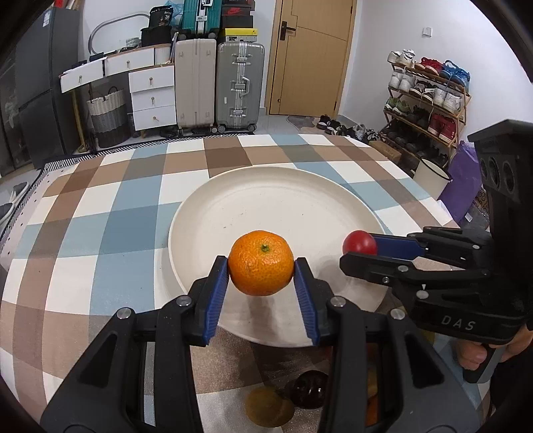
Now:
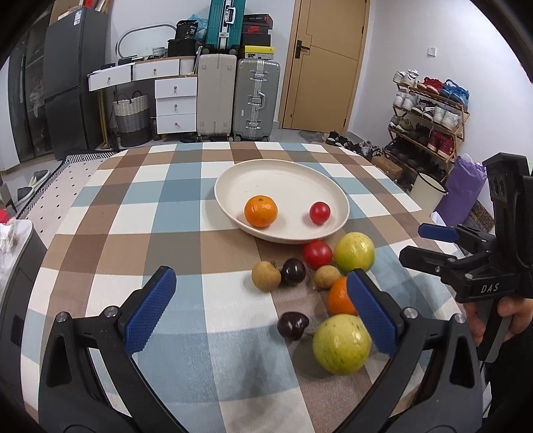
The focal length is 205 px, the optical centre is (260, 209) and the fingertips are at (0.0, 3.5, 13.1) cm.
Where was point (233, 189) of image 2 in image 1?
[204, 225]
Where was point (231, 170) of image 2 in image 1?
[202, 189]
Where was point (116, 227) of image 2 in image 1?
[51, 299]
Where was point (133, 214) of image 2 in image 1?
[69, 276]
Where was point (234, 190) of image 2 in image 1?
[205, 226]
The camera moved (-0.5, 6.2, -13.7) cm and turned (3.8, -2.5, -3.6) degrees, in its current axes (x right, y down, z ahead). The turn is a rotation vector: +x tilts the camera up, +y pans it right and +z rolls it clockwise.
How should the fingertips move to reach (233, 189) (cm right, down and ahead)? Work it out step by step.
Match in image 1: (204, 225)
Lens distortion: small
Corrected for the turn = (204, 225) rotated by (-3.8, 2.5, 3.6) degrees = (212, 235)
Disparity in y = 235 − 189 = 46 px
Pixels from centre = 235 − 209 = 26 px
Depth = (focal length × move down − pixels from centre × move ahead) ÷ disparity = (205 × 6.2 − 26 × (-13.7)) ÷ 46 = (1271 − (-356.2)) ÷ 46 = 1627.2 ÷ 46 = 35.4 cm
Right of the camera = (x − centre x) × depth ÷ focal length = (233 − 260) × 35.4 ÷ 205 = -4.7 cm
Down from the camera = (y − centre y) × depth ÷ focal length = (189 − 209) × 35.4 ÷ 205 = -3.5 cm
From the fingertips = (right, down, depth) − fingertips = (-4.7, -3.5, 35.4) − (0.0, 3.5, 13.1) = (-4.7, -7.0, 22.3) cm
Would the fingertips close on that exact spot? no
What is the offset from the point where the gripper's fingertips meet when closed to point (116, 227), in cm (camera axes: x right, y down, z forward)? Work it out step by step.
Match in image 1: (51, 299)
Lens distortion: too large to triangulate
Depth ≈ 24.7 cm
Right of the camera ≈ -21.3 cm
Down from the camera ≈ 2.7 cm
From the fingertips = (right, down, depth) − fingertips = (-21.3, 2.7, 24.7) − (0.0, 3.5, 13.1) = (-21.3, -0.8, 11.6) cm
Would the fingertips close on that exact spot? no
